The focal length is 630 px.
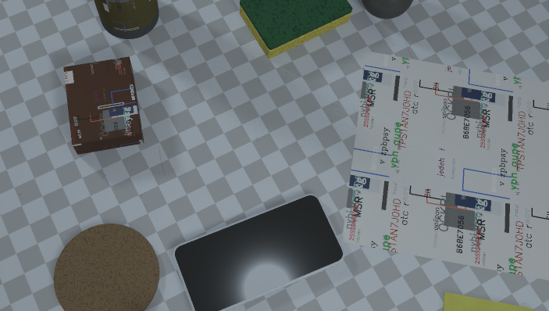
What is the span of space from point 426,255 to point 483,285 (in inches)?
2.27

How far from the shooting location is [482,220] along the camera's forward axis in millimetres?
617

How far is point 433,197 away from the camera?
0.62 meters

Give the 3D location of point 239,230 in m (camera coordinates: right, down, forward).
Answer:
(-0.033, 0.070, 0.588)

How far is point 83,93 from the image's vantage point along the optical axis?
0.61 meters

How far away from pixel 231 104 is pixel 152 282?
19.4 centimetres

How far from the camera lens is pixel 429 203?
0.62 m

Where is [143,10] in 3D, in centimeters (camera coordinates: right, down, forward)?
(-13.1, -14.5, 62.8)

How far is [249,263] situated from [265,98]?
0.565 feet

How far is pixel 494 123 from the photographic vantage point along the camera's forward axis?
2.154 ft

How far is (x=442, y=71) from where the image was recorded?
67.5 cm

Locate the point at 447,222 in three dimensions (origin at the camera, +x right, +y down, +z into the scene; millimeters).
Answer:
(166, 64, 614)

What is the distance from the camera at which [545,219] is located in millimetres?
622

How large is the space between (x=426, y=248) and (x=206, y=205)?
0.694 feet

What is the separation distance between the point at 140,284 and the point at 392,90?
31.8cm

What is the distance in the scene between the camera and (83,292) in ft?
1.84

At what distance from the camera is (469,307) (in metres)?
0.58

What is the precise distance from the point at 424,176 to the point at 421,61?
13.0 centimetres
